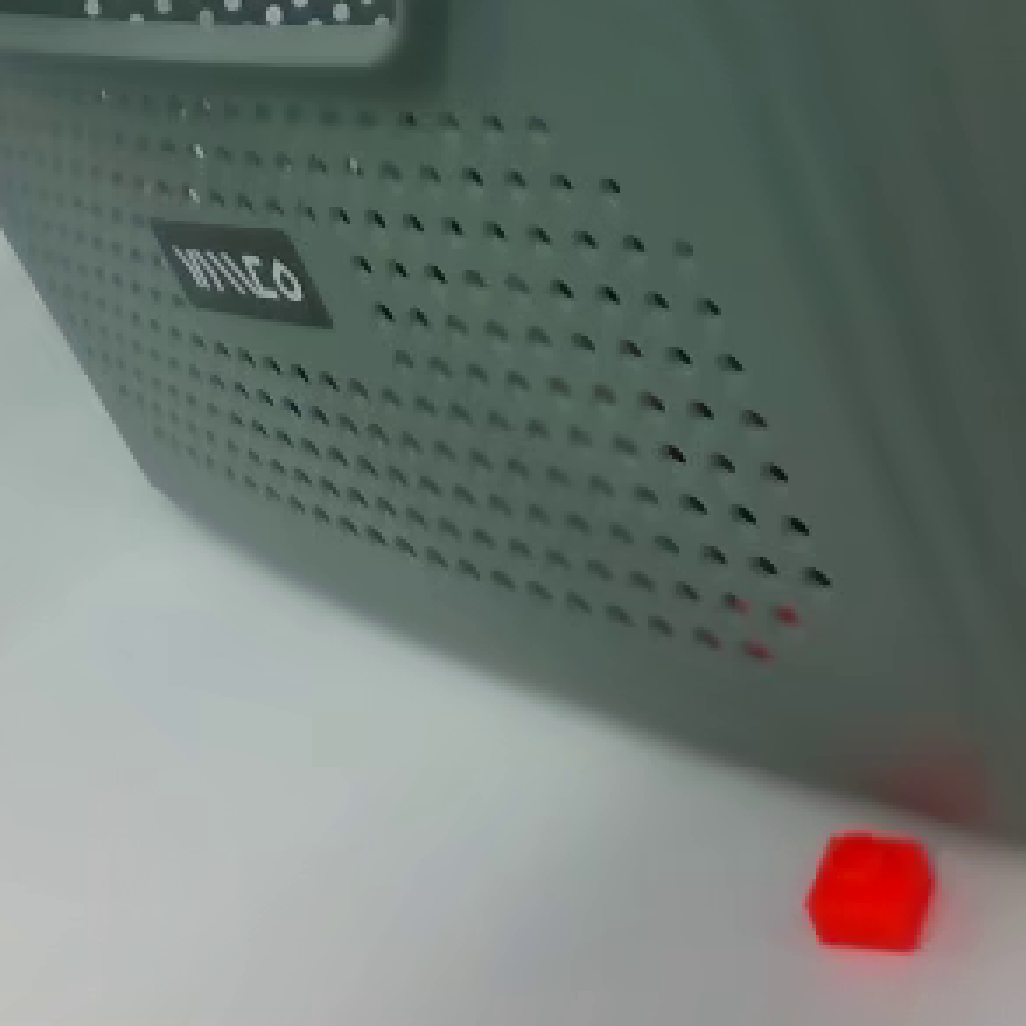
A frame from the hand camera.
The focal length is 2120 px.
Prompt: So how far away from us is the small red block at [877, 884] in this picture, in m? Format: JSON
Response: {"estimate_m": 0.35}

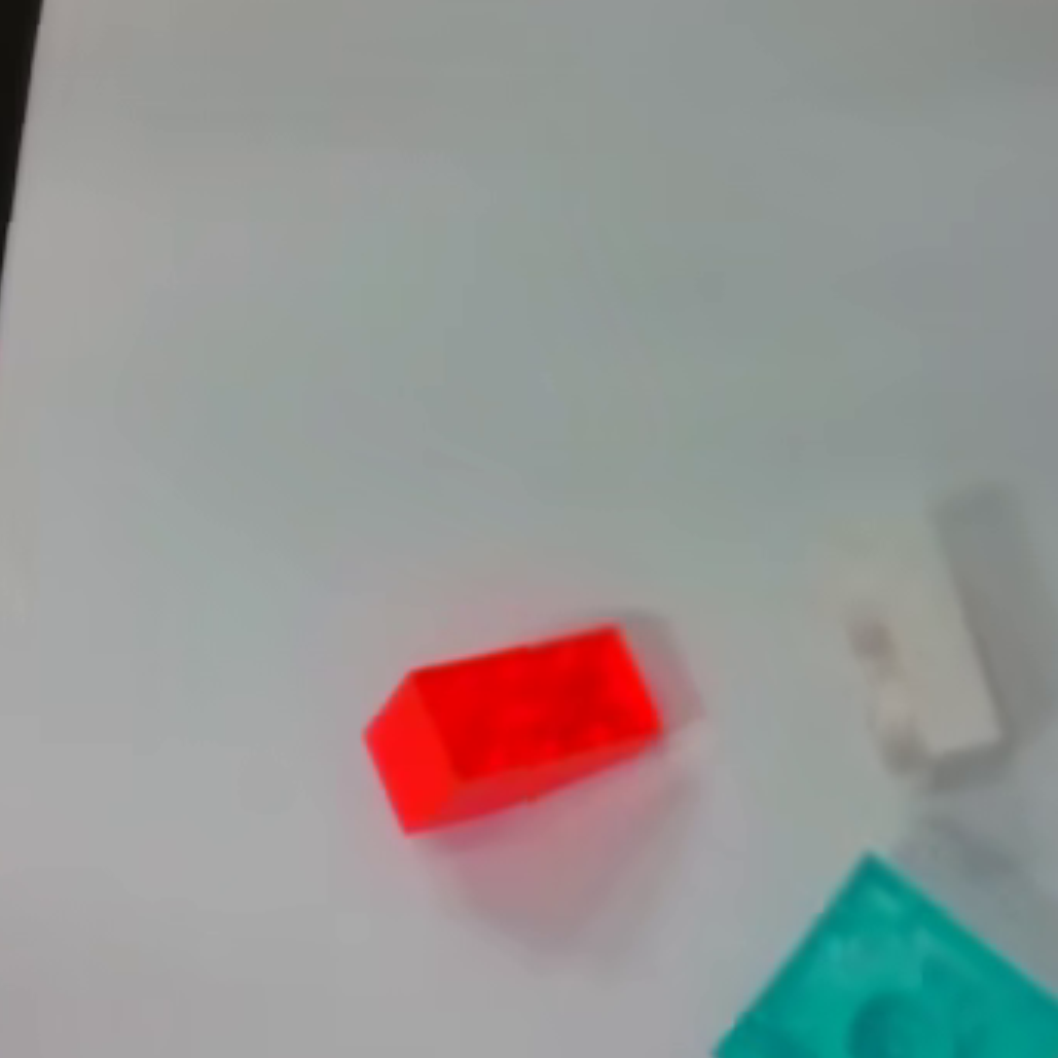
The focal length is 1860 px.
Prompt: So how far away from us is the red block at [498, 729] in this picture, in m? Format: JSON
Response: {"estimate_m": 0.23}

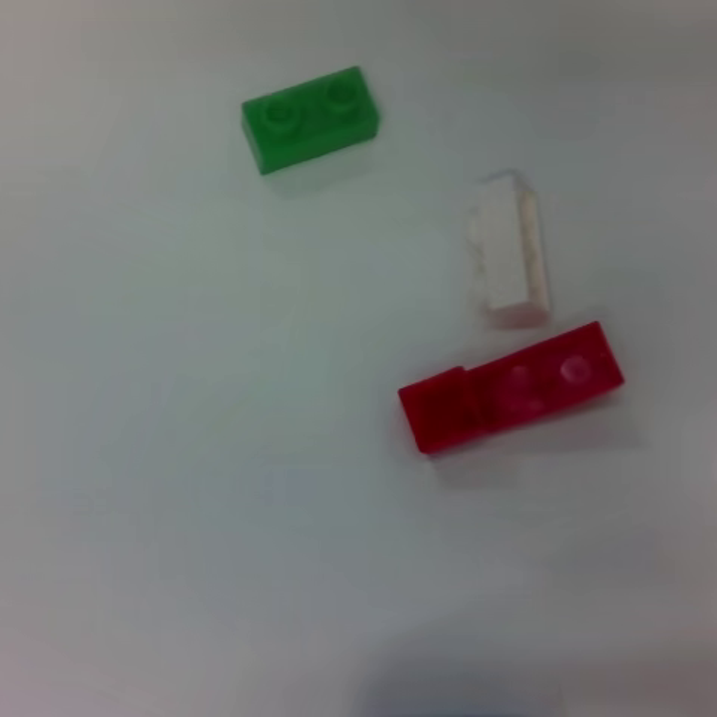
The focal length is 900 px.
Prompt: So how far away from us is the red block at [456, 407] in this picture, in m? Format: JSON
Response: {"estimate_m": 0.20}

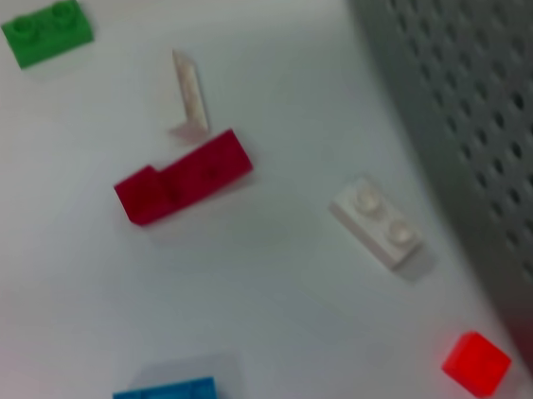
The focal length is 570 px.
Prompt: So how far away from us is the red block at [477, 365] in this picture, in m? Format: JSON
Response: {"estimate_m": 0.19}

